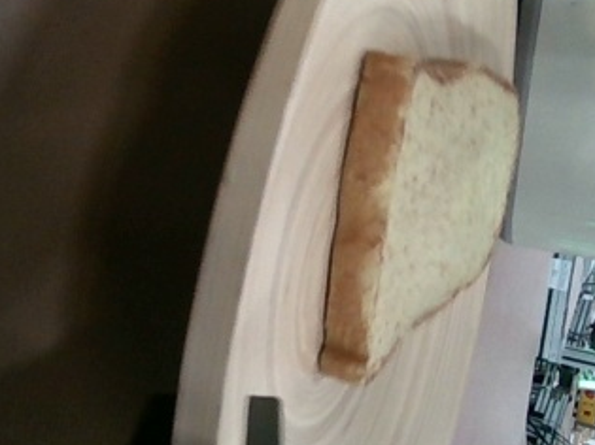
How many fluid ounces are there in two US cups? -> 16 fluid ounces
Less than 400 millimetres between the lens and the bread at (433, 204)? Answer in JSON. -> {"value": true}
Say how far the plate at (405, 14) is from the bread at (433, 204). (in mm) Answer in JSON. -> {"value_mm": 63}
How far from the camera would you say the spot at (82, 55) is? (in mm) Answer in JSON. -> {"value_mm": 153}
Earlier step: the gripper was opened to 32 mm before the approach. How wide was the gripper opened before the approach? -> The gripper was opened to 32 mm.
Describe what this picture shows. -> A thick slice of bread with a brown crust rests in a pale wooden dish with visible grain, beside a dark brown area and a light grey object.
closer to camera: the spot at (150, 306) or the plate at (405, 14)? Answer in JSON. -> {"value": "spot at (150, 306)"}
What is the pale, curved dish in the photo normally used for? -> It is normally used for holding or serving food.
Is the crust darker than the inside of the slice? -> Yes, it is darker.
